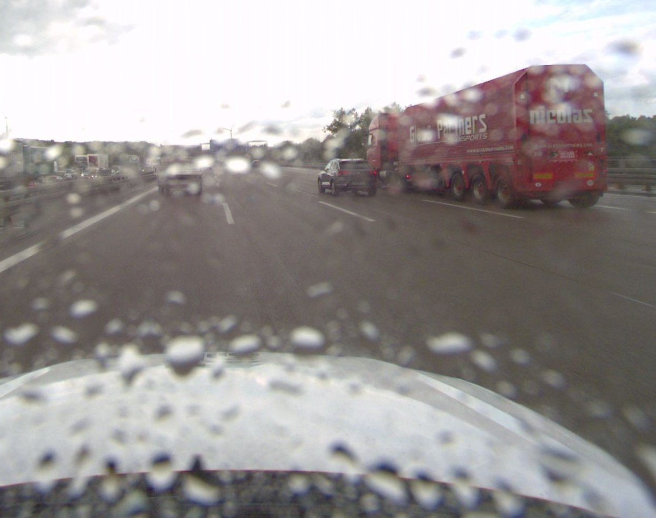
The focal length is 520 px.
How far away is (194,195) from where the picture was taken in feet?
72.0

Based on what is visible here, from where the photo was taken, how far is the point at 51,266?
276 inches

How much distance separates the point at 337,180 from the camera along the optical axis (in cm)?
2003

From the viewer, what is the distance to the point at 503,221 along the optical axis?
12841mm

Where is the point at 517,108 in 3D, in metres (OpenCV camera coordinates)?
(4.91, -4.07, 14.80)

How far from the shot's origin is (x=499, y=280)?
275 inches

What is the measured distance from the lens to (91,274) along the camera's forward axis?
649 cm

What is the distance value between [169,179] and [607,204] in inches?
577

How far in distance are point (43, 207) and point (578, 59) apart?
50.9 ft

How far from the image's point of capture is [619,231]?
11338 millimetres

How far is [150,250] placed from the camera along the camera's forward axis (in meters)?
8.39

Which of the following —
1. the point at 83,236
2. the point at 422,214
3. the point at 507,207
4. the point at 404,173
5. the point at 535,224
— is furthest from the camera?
the point at 404,173

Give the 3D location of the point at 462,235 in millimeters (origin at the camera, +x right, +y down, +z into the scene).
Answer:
(2384, -495, 10555)

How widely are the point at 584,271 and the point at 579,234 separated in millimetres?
3777

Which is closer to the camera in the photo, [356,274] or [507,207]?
[356,274]

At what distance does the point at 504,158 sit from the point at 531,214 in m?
2.29

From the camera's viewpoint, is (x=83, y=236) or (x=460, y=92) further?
(x=460, y=92)

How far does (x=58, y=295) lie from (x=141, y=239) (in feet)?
13.5

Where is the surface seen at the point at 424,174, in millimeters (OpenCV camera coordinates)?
(3825, -3562, 22811)

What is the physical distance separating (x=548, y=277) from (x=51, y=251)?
7203 millimetres

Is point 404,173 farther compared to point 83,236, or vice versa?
point 404,173

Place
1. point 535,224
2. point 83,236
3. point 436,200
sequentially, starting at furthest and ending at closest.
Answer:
point 436,200, point 535,224, point 83,236

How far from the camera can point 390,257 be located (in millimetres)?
8217
